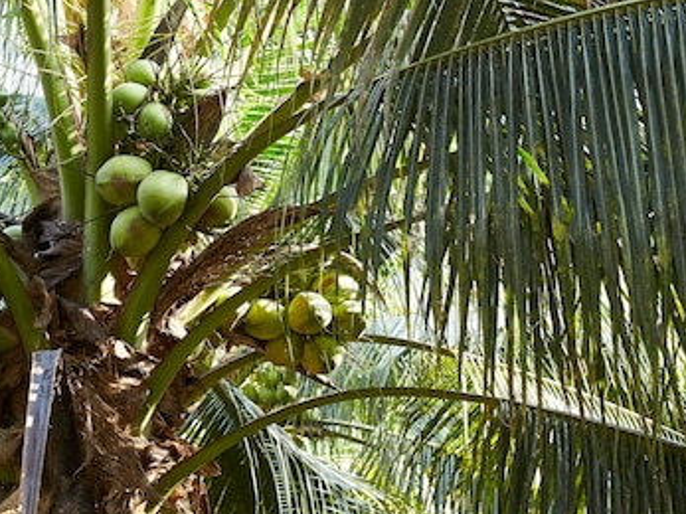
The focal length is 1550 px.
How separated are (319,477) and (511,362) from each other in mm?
2554

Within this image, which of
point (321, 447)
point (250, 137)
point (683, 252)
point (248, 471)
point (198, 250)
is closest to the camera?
point (683, 252)

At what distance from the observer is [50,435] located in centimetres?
307

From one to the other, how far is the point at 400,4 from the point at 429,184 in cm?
26

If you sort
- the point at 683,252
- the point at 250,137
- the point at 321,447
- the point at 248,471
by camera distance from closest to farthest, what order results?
the point at 683,252 → the point at 250,137 → the point at 248,471 → the point at 321,447

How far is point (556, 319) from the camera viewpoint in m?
2.28

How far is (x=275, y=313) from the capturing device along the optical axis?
3365 millimetres

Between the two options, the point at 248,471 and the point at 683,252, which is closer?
the point at 683,252

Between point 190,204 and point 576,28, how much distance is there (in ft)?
3.41

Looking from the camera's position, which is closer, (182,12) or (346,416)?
(182,12)

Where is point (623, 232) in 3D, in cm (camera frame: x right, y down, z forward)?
(38, -3, 211)

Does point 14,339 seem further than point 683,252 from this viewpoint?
Yes

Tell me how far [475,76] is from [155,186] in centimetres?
88

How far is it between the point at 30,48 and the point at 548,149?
4.51 ft

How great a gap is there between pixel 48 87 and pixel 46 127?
202 mm

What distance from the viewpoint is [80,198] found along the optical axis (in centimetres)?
335

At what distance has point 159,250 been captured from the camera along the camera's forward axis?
313 cm

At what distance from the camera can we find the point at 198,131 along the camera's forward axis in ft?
10.2

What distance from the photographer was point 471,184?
2.22 meters

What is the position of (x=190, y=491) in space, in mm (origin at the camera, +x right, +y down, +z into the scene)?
(-342, 526, 3479)

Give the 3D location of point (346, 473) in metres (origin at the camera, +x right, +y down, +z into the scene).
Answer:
(0.01, 0.71, 5.10)

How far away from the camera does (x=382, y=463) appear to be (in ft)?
15.3

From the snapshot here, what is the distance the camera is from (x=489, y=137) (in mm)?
2257
